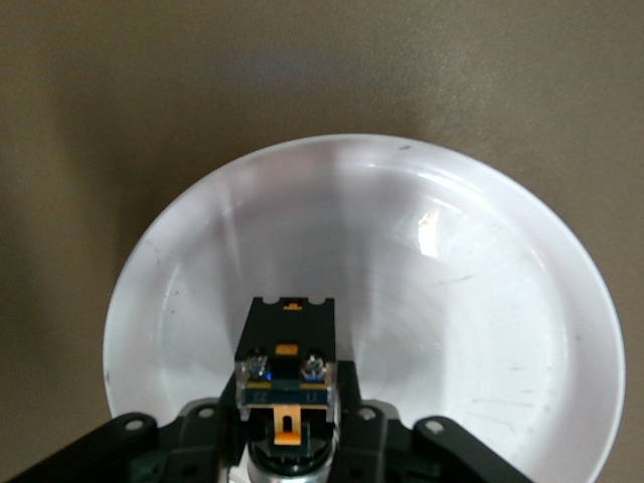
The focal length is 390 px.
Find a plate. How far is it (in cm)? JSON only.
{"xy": [477, 319], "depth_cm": 14.7}
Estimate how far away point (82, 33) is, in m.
0.134
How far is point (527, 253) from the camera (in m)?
0.134
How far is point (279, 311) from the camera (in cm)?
13.1
